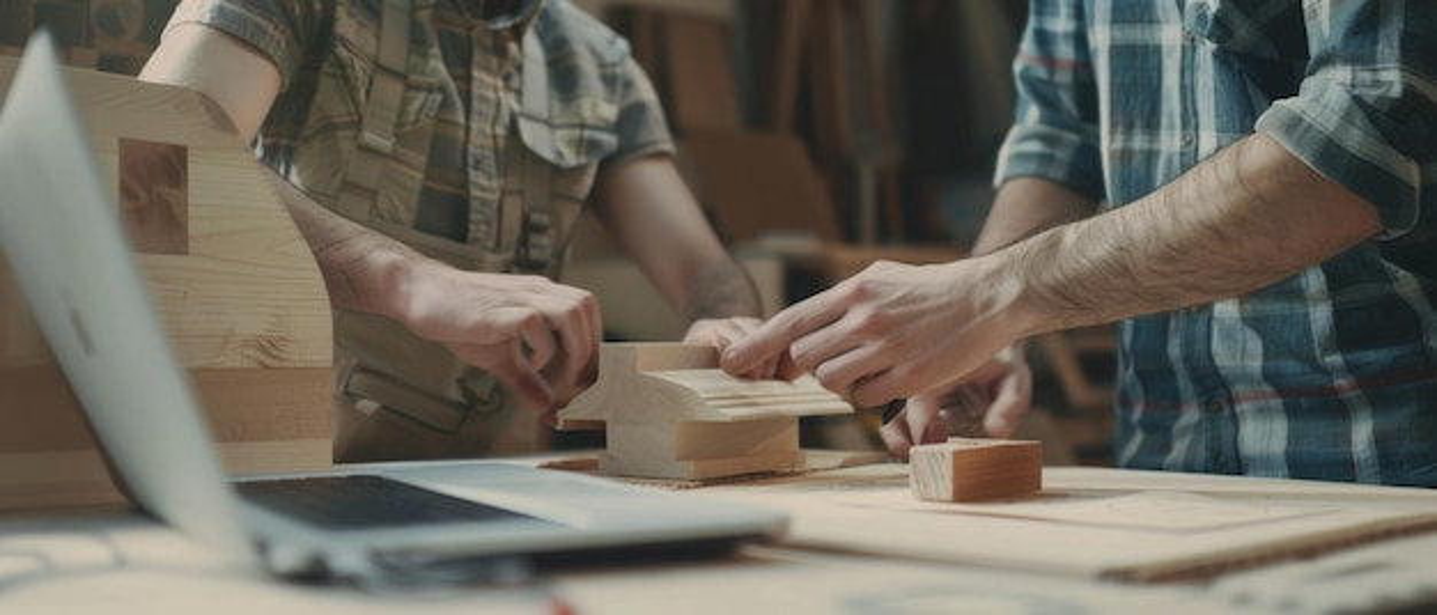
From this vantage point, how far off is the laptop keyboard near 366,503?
about 1.020 metres

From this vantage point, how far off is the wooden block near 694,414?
about 1.289 metres

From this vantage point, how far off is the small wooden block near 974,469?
about 1.161 metres

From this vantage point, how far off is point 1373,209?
about 1.256 metres

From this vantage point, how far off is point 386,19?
about 1.611 metres

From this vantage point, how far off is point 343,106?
about 1.600 metres

